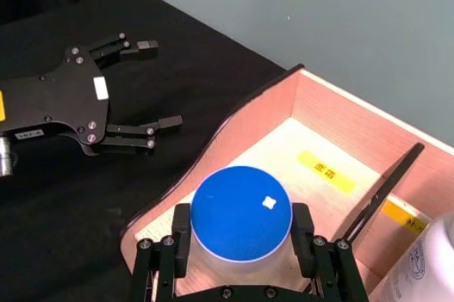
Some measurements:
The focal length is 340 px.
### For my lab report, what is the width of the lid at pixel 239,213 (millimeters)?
About 46 mm.

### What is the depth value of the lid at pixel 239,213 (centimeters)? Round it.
About 15 cm.

